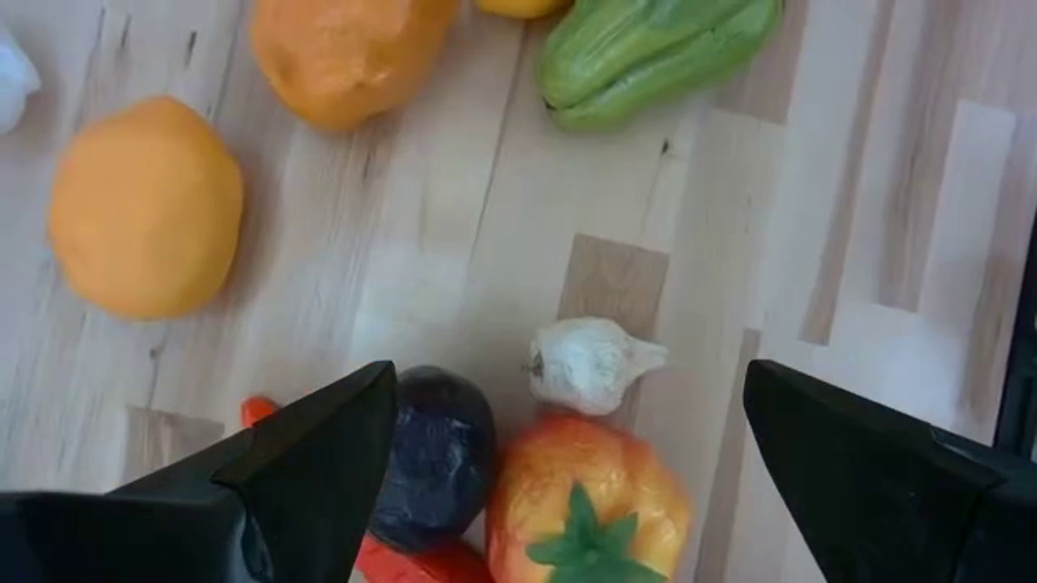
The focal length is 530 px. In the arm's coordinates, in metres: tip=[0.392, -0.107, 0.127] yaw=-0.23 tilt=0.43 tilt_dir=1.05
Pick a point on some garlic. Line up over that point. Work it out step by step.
Garlic: at (592, 363)
Spot straight below the gripper: (509, 357)
Gap right in the picture ≈ 0.028 m
Gap up in the picture ≈ -0.001 m
Picture right, in the arm's axes = (cos(yaw), sin(yaw)) = (cos(-0.23), sin(-0.23)) = (0.974, -0.228)
Picture up, in the arm's axes = (-sin(yaw), cos(yaw)) = (0.228, 0.974)
Move = gap right × picture right + gap up × picture up = 0.028 × (0.974, -0.228) + (-0.001) × (0.228, 0.974) = (0.027, -0.007) m
Goal = tip + move = (0.392, -0.107) + (0.027, -0.007) = (0.419, -0.114) m
Distance to move = √(0.027² + (-0.007)²) = 0.028 m
Lined up to begin with (within 0.02 m)? 0.028 ≥ 0.02, so no
